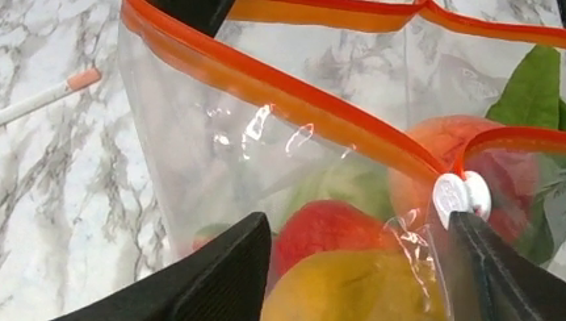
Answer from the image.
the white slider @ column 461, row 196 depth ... 14.7 cm
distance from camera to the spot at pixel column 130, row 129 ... 55.9 cm
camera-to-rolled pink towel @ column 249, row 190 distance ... not in frame
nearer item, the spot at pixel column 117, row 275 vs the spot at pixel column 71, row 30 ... the spot at pixel column 117, row 275
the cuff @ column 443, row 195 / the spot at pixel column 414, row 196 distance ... no cuff in view
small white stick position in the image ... column 41, row 99
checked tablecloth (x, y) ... no checked tablecloth in this image
